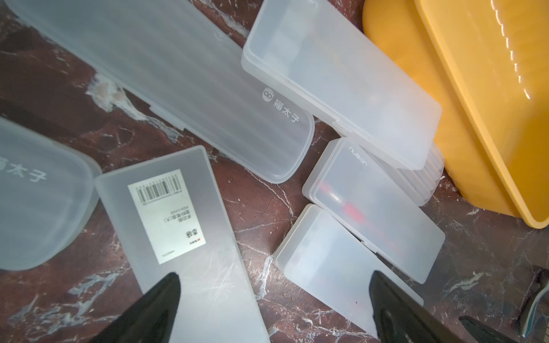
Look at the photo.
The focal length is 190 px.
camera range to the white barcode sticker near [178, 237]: 13.7 cm
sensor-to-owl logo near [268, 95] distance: 16.5 cm
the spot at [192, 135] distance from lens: 16.1 cm
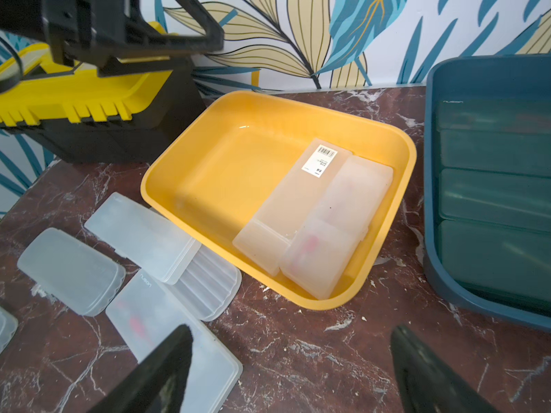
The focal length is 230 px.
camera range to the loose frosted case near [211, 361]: 26.6 cm
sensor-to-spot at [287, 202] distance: 33.5 cm
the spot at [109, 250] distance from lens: 41.5 cm
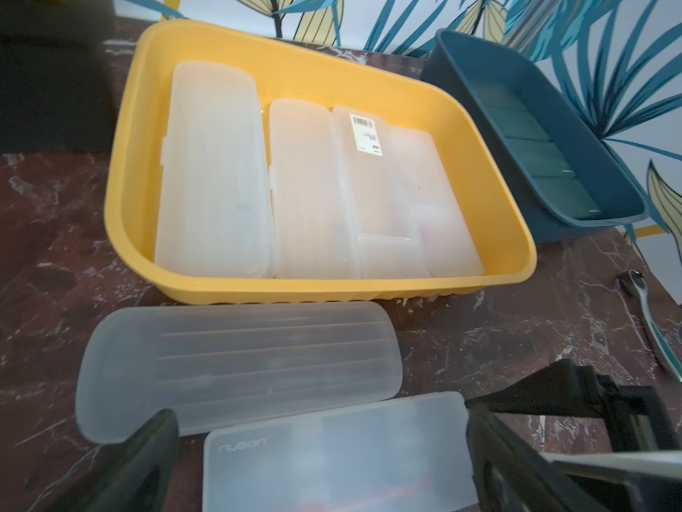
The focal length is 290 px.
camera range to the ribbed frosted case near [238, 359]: 20.3 cm
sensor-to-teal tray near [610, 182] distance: 47.9 cm
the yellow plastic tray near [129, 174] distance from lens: 17.5 cm
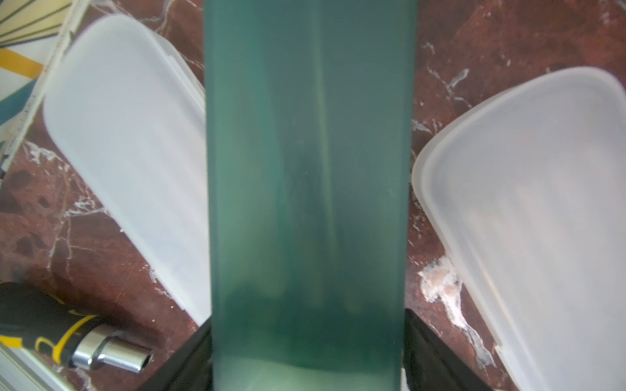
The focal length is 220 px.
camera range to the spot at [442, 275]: 11.3 cm
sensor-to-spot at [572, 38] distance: 8.9 cm
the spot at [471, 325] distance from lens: 11.6 cm
